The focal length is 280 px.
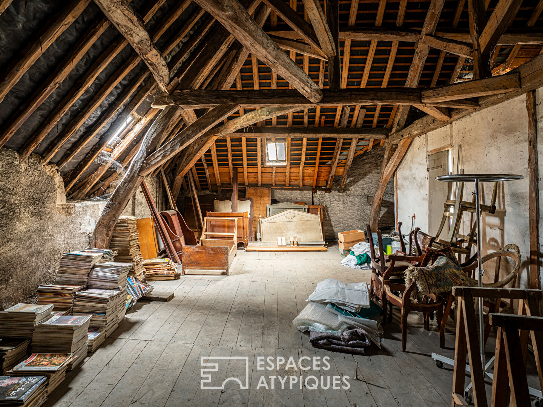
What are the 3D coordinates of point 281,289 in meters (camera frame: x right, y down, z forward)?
(0.15, 1.34, 4.31)

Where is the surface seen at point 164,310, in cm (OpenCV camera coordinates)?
(-137, 137, 357)

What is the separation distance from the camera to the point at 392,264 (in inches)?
112

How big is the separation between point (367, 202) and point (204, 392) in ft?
24.4

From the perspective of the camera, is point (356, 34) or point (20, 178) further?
point (356, 34)

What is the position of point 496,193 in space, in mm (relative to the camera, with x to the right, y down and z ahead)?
(2830, -126, 3441)

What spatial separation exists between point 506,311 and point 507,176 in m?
1.76

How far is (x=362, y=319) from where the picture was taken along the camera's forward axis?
120 inches

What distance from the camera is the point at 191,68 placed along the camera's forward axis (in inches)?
159

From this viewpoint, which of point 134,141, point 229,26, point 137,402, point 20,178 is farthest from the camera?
point 134,141

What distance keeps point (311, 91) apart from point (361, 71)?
263cm

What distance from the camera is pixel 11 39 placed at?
2221mm

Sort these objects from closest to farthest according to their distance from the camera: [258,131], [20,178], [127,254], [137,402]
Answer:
[137,402]
[20,178]
[127,254]
[258,131]

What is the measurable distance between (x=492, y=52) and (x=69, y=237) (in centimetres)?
612

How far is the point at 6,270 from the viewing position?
3.03 metres

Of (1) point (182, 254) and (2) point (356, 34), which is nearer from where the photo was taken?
(2) point (356, 34)

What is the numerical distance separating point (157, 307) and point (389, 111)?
240 inches

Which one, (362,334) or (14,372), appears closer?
(14,372)

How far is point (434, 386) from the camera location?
218 centimetres

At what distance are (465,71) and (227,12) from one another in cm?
553

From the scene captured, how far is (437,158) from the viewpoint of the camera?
517 cm

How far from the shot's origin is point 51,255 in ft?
12.1

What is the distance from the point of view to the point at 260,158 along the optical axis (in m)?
7.66
